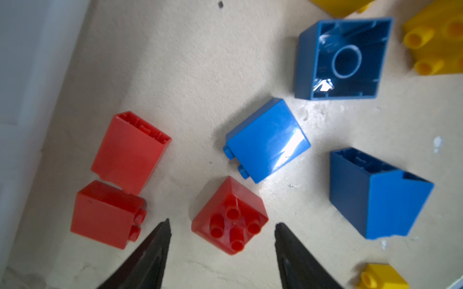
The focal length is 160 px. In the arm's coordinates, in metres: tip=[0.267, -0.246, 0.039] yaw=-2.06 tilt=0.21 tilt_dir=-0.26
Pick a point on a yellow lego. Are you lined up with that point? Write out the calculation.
Yellow lego: pixel (380, 276)
Going straight down, the gripper lands at: (223, 223)
Error right in the image ≈ 0.123 m
Error up in the image ≈ -0.056 m
Image right, in the arm's axes = (cos(yaw), sin(yaw)) = (cos(-2.06), sin(-2.06)) = (-0.470, -0.883)
Image up, in the arm's axes = (-sin(yaw), cos(yaw)) = (0.883, -0.470)
Move = error right × image right + error up × image up = 0.123 × (-0.470, -0.883) + (-0.056) × (0.883, -0.470) = (-0.107, -0.082) m
New position = tip + move = (0.267, -0.246) + (-0.107, -0.082) = (0.160, -0.328) m
Length of the move = √((-0.107)² + (-0.082)²) = 0.135 m
Lined up (within 0.02 m)? 0.135 ≥ 0.02, so no
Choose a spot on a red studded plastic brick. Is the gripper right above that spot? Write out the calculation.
Red studded plastic brick: pixel (134, 145)
Going straight down, the gripper lands at: (223, 223)
Error right in the image ≈ -0.051 m
Error up in the image ≈ 0.047 m
Image right, in the arm's axes = (cos(yaw), sin(yaw)) = (cos(-2.06), sin(-2.06)) = (-0.470, -0.883)
Image up, in the arm's axes = (-sin(yaw), cos(yaw)) = (0.883, -0.470)
Move = error right × image right + error up × image up = -0.051 × (-0.470, -0.883) + 0.047 × (0.883, -0.470) = (0.065, 0.023) m
New position = tip + move = (0.267, -0.246) + (0.065, 0.023) = (0.332, -0.223) m
Length of the move = √(0.065² + 0.023²) = 0.069 m
Lined up (within 0.02 m)? 0.069 ≥ 0.02, so no
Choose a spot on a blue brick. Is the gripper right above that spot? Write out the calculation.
Blue brick: pixel (330, 71)
Going straight down, the gripper lands at: (223, 223)
Error right in the image ≈ 0.052 m
Error up in the image ≈ 0.083 m
Image right, in the arm's axes = (cos(yaw), sin(yaw)) = (cos(-2.06), sin(-2.06)) = (-0.470, -0.883)
Image up, in the arm's axes = (-sin(yaw), cos(yaw)) = (0.883, -0.470)
Move = error right × image right + error up × image up = 0.052 × (-0.470, -0.883) + 0.083 × (0.883, -0.470) = (0.049, -0.085) m
New position = tip + move = (0.267, -0.246) + (0.049, -0.085) = (0.316, -0.331) m
Length of the move = √(0.049² + (-0.085)²) = 0.098 m
Lined up (within 0.02 m)? 0.098 ≥ 0.02, so no
